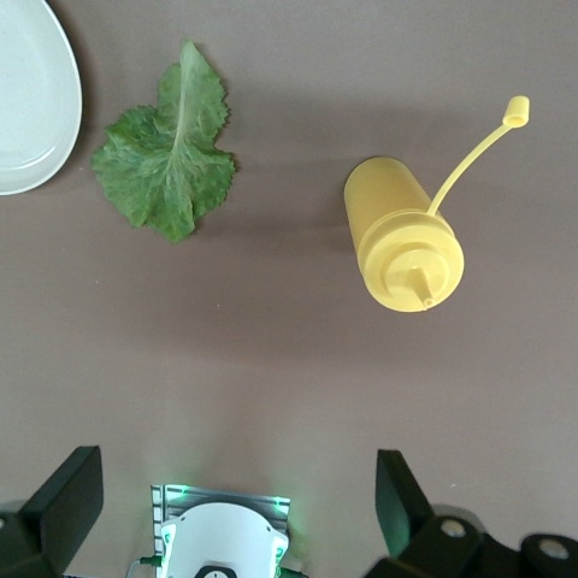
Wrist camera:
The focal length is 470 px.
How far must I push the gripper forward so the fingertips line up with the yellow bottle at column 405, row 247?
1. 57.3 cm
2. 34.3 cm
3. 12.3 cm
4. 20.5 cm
3. 12.3 cm
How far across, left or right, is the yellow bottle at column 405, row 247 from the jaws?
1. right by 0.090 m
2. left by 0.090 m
1. right by 0.090 m
